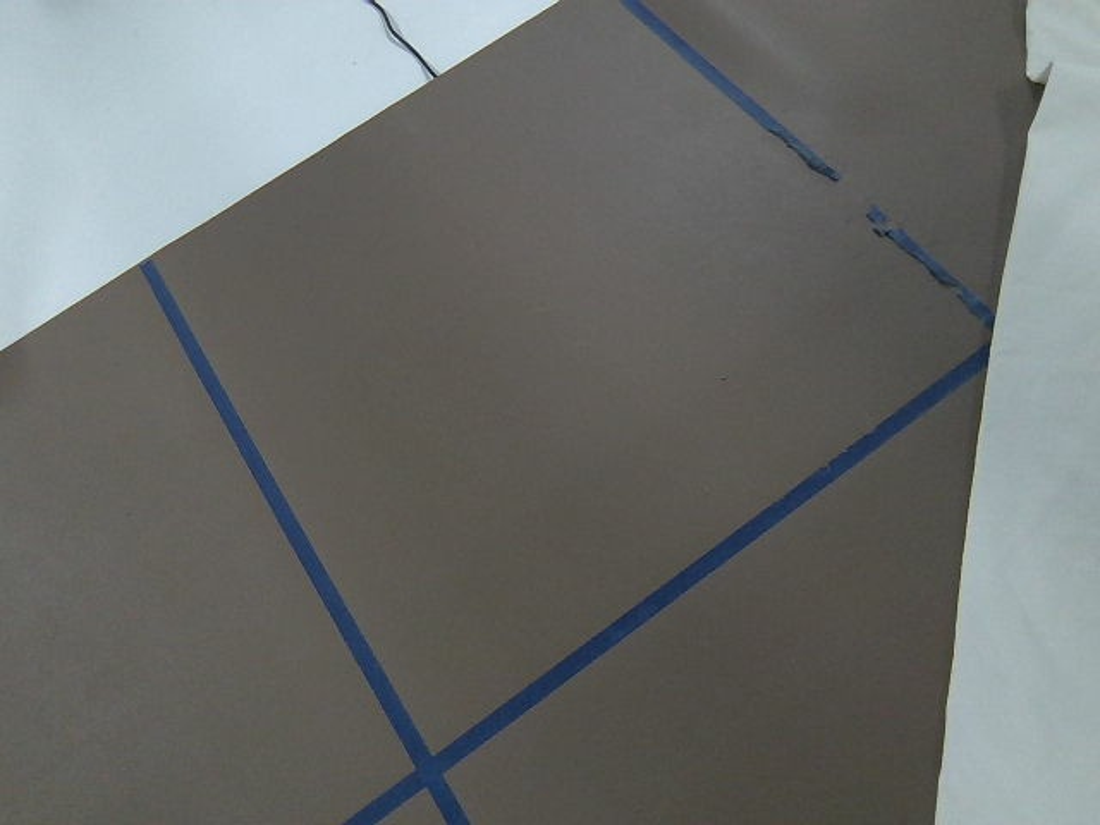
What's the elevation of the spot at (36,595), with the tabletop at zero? 0.0 inches.
